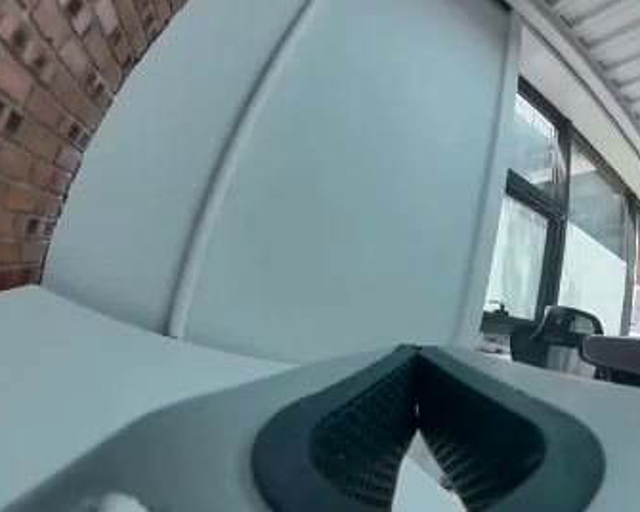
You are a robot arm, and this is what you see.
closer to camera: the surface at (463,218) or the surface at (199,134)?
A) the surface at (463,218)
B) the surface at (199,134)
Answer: B) the surface at (199,134)
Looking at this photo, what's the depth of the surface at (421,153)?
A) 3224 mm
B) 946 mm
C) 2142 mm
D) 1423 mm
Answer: B) 946 mm
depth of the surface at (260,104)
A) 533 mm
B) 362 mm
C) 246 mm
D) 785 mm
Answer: D) 785 mm
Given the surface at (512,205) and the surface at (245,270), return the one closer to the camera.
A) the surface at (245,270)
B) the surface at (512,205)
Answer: A) the surface at (245,270)
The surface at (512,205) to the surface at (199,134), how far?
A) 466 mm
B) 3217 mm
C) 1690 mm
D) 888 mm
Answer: C) 1690 mm
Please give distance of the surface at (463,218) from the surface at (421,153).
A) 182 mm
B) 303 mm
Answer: B) 303 mm
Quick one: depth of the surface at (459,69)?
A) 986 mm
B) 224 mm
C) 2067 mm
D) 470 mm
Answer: A) 986 mm
